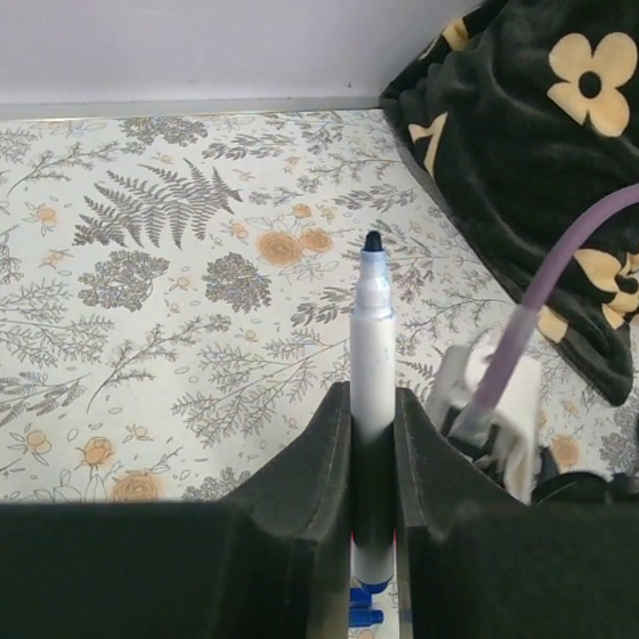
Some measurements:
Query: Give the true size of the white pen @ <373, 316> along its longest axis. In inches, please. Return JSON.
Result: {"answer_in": 3}
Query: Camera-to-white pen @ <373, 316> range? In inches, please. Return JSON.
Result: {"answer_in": 4}
